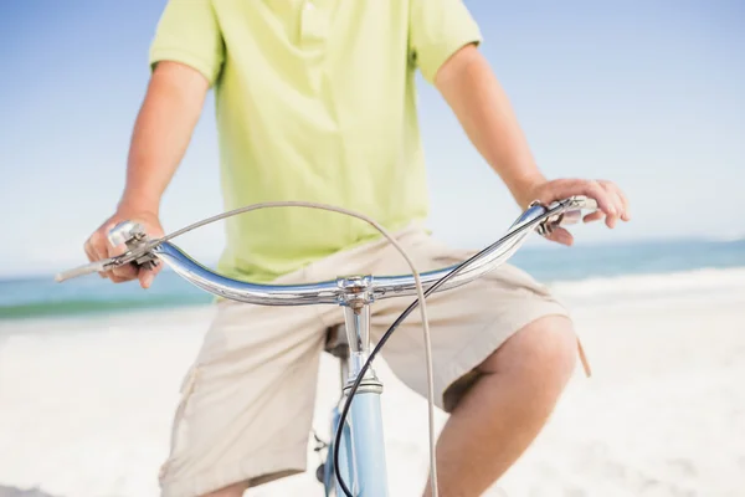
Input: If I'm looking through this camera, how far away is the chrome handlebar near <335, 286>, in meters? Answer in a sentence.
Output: The z-distance from the camera to the chrome handlebar near <335, 286> is 1.43 m.
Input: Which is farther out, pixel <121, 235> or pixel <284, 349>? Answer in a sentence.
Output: Given pixel <121, 235> and pixel <284, 349>, the farther one from the lens is pixel <284, 349>.
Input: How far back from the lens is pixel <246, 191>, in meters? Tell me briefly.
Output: The camera depth at pixel <246, 191> is 2.11 m.
